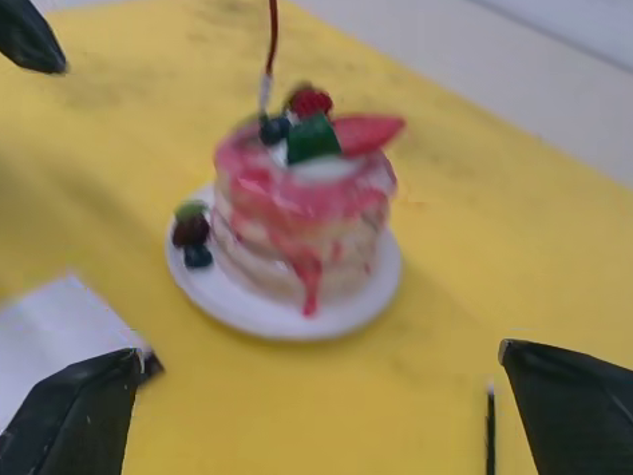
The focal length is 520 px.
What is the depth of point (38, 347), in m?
0.22
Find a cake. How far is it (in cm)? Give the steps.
Pixel: (304, 185)
Edge pixels: (274, 298), (324, 94)
Apparent size = √((324 - 274)² + (298 - 94)²) = 210 px
True size ≈ 9.3 cm
Depth = focal length × true size / apparent size = 520 × 9.3 / 210 = 23.0 cm
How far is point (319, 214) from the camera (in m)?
0.21
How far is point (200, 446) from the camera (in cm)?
20.8
